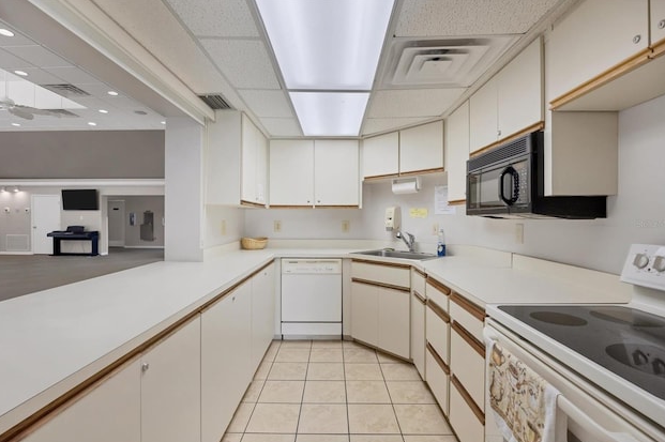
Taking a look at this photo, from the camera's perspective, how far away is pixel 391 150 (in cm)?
288

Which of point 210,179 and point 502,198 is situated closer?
point 502,198

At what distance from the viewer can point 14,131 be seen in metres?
4.78

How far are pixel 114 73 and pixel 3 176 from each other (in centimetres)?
665

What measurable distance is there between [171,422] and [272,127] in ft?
8.18

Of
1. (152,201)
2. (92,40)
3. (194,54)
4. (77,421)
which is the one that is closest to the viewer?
(77,421)

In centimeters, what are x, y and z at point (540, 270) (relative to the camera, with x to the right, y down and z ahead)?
(124, 30, 165)

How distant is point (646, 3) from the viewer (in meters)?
0.87

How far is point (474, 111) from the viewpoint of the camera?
1937 mm

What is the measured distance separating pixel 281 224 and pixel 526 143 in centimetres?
271

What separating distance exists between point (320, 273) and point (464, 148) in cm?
175

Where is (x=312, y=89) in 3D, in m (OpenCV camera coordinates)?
(-0.15, -0.94, 1.98)

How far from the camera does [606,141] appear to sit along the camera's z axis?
1260 millimetres

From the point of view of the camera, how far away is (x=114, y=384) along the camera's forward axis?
73 cm

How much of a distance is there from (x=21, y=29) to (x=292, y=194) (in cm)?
227

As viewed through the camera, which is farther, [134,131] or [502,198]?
[134,131]

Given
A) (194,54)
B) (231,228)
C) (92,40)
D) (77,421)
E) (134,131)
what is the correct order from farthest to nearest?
(134,131), (231,228), (194,54), (92,40), (77,421)

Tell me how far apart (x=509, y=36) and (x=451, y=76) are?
41cm

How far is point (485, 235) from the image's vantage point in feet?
7.41

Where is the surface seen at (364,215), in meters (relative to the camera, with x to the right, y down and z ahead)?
(0.40, -0.07, 3.45)

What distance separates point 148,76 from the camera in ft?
5.18

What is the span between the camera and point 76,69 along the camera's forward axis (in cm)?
206

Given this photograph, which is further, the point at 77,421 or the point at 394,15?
the point at 394,15
